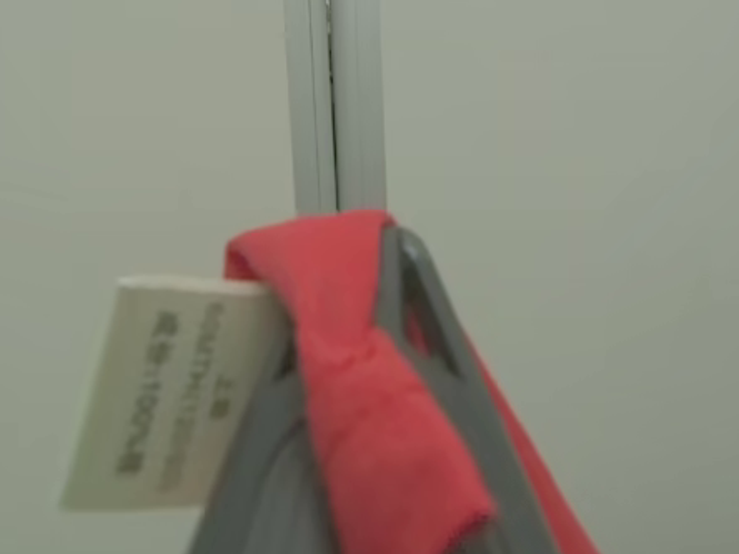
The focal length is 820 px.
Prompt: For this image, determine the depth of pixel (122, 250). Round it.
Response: 0.57m

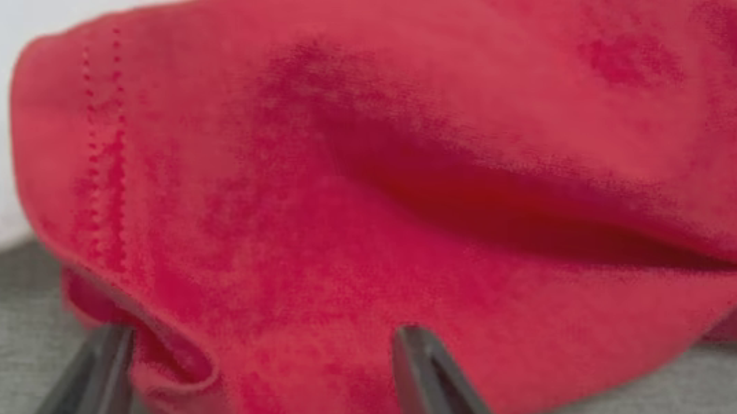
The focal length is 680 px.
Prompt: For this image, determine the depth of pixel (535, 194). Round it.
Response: 0.13m

